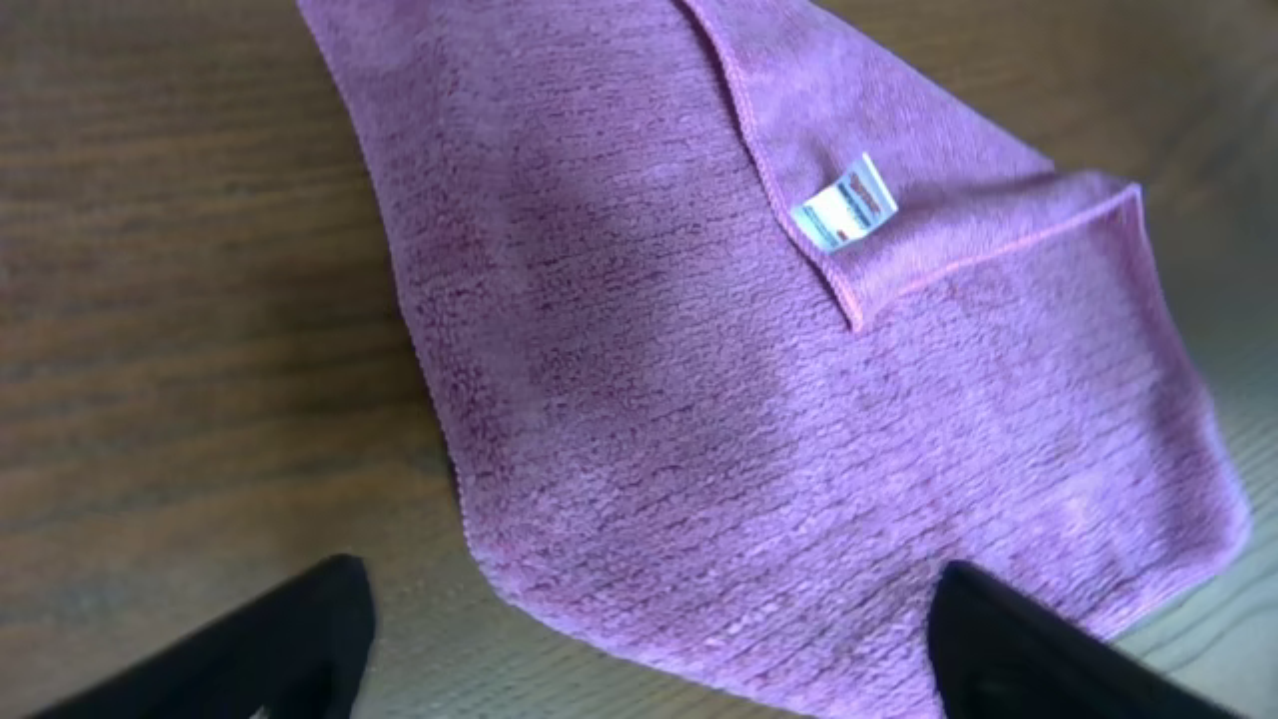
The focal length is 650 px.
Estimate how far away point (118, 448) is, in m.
0.150
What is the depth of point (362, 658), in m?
0.094
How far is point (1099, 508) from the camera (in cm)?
24.7
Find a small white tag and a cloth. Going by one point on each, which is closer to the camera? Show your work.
Small white tag: at (849, 208), depth ≈ 22.7 cm
Cloth: at (765, 420), depth ≈ 20.3 cm
Comparison: 20.3 < 22.7
Answer: cloth
